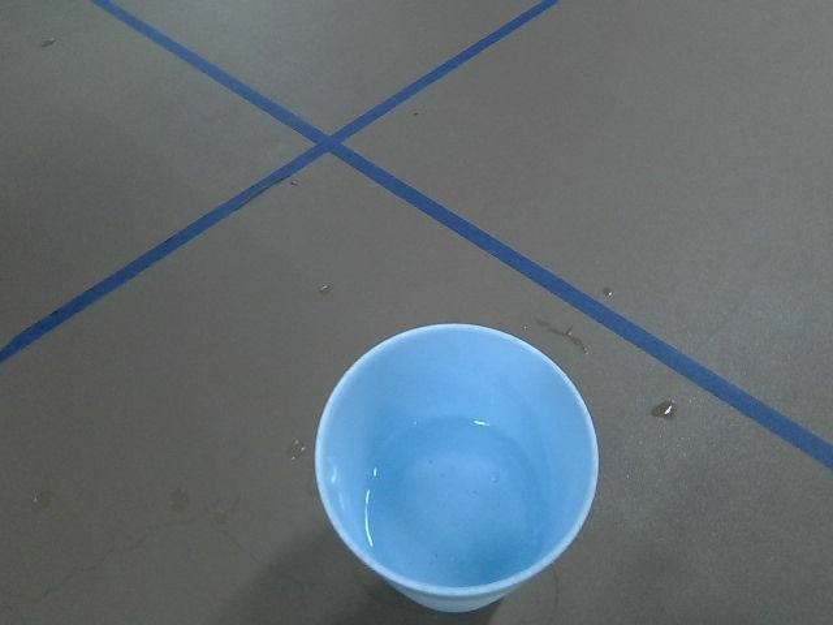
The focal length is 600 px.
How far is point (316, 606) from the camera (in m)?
0.216
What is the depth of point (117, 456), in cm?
25.3
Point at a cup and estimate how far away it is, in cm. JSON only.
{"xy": [458, 455], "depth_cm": 23.5}
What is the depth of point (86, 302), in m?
0.304
